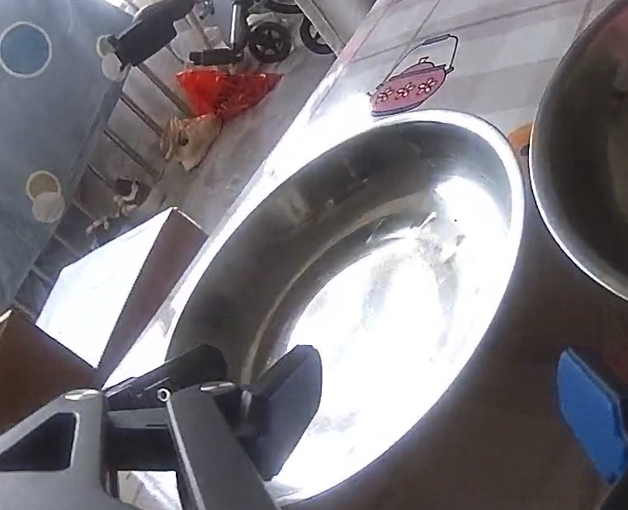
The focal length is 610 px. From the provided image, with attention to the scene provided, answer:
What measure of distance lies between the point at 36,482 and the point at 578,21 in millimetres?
330

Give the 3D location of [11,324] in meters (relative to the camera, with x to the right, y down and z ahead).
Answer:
(-0.323, 0.076, 0.593)

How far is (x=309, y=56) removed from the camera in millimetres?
2086

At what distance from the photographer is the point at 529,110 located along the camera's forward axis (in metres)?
0.281

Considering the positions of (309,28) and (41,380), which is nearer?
(41,380)

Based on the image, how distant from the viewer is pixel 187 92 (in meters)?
2.148

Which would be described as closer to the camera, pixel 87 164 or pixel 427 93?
pixel 427 93

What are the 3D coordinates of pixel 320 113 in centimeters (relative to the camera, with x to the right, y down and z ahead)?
(0.3, -10.5, 45.3)

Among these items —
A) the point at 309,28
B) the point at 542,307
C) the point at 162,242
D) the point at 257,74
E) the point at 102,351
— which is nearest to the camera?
the point at 542,307

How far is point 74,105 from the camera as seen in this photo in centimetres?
219.6

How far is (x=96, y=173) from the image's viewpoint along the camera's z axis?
2.329 meters

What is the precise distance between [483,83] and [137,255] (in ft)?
1.860

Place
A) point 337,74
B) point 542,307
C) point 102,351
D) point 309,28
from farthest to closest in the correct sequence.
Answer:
point 309,28
point 102,351
point 337,74
point 542,307

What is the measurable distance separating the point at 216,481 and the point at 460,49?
349mm

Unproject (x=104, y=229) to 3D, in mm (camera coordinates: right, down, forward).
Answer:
(-799, -88, 2240)

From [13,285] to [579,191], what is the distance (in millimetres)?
2257

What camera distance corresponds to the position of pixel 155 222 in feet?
2.656

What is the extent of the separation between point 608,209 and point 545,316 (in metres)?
0.044

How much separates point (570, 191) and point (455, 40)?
0.222 m

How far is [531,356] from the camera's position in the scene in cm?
19.8

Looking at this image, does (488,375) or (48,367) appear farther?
(48,367)

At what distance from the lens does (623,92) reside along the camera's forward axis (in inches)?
8.34

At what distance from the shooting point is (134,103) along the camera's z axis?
2.388 m
